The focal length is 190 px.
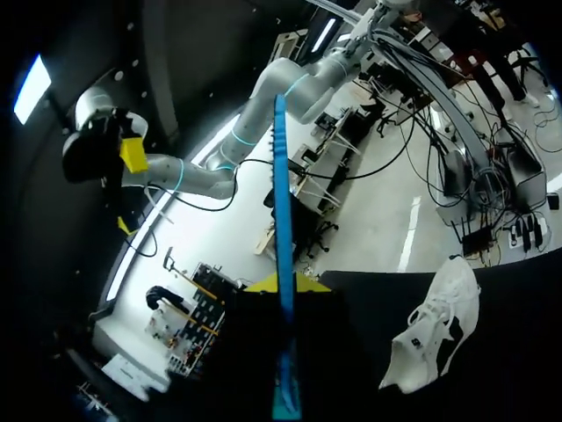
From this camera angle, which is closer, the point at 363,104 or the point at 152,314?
the point at 152,314

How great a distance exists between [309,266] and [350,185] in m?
1.56

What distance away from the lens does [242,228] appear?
3130 mm

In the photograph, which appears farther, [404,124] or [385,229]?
[404,124]

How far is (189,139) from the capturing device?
301.2 centimetres

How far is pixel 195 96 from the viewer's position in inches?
108.68

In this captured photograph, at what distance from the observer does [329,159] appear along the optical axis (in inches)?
156.56

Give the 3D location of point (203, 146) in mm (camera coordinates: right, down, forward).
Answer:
(-1463, -1081, 2959)

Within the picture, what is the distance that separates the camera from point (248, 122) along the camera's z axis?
0.46 meters

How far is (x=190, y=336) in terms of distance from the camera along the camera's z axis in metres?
2.06

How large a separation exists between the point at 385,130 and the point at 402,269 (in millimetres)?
2957

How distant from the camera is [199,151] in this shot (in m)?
2.92

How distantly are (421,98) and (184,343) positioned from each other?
431.2 cm

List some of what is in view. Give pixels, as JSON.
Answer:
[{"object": "blue-edged insole", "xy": [282, 221]}]

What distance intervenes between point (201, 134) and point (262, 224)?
2.11 meters

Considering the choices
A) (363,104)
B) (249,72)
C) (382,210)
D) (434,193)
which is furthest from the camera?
(249,72)

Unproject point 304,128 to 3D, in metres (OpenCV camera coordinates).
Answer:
(0.446, -1.819, 4.039)

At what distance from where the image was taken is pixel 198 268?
2490mm
